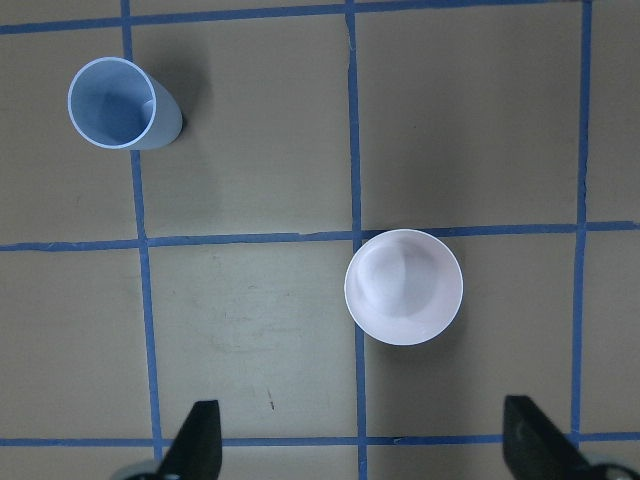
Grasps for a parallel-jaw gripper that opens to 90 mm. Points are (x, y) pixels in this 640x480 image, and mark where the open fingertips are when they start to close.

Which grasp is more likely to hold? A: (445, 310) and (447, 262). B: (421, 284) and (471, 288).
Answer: B

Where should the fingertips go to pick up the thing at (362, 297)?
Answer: [[407, 269], [476, 274]]

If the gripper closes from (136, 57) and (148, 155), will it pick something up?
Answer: Yes

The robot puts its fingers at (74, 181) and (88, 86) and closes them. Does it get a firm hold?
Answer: No

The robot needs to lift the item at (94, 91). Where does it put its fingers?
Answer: [[110, 154], [139, 61]]

